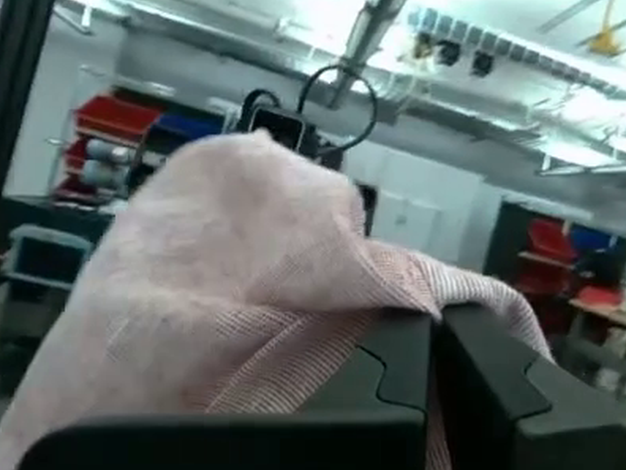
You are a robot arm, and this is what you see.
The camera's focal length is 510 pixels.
If I drew a straight line from point x=350, y=121 to point x=248, y=16, how long would it be?
a) 0.39 m b) 1.27 m c) 0.71 m d) 2.28 m
b
Give me the depth of point x=350, y=121.
a) 2.49 m b) 4.73 m
b
If I'm looking through this camera, how far away is point x=11, y=307?
a) 0.69 m b) 4.95 m c) 2.56 m d) 1.33 m
c
Between point x=248, y=16 and point x=446, y=2, what's closest to the camera?
a) point x=248, y=16 b) point x=446, y=2
b
Am I right that point x=402, y=97 is closer to the camera than point x=615, y=309, or not?
a) Yes b) No
b
Can you tell how far point x=531, y=95 is from the camera?
a) 14.46 m b) 8.13 m c) 4.57 m d) 2.57 m
c
I need the actual distance from point x=615, y=309 to point x=11, y=307, not the on-screen one.
a) 1.74 m b) 5.65 m c) 3.81 m d) 2.58 m
c
